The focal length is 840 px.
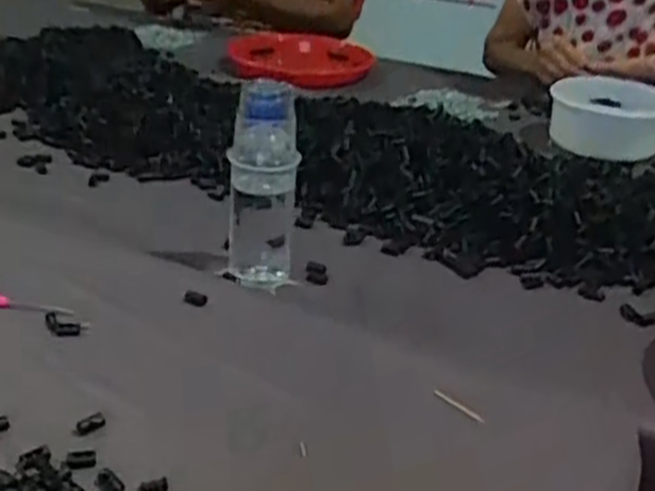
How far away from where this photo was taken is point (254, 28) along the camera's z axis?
4.825 feet

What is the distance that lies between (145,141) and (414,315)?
0.447m

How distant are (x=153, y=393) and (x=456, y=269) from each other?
0.345 meters

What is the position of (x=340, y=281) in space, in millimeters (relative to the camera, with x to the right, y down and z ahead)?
(13, 34, 801)

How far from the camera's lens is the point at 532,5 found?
1.396 metres

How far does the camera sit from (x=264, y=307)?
72.8 cm

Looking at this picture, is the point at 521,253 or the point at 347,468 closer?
the point at 347,468

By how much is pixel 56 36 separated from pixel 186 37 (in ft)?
0.824

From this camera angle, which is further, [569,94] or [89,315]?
[569,94]

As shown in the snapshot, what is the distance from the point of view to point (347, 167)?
3.092 feet

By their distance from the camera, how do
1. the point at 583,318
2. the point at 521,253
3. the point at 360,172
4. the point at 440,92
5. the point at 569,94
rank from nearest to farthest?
the point at 583,318, the point at 521,253, the point at 360,172, the point at 569,94, the point at 440,92

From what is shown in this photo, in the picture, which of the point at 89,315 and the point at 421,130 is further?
the point at 421,130

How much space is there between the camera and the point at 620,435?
0.700 metres

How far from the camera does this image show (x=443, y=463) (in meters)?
0.671

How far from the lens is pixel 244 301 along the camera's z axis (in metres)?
0.734

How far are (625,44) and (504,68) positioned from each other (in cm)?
18.6

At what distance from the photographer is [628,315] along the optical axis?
0.774m

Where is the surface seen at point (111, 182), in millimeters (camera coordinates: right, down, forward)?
(-252, -74, 967)

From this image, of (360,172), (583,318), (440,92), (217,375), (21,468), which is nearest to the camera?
(21,468)

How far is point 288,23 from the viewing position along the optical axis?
1.439 metres

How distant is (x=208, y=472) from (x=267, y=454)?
45 mm

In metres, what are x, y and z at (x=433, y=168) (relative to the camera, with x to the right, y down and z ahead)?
(0.114, -0.084, 0.918)

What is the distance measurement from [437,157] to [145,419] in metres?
0.471
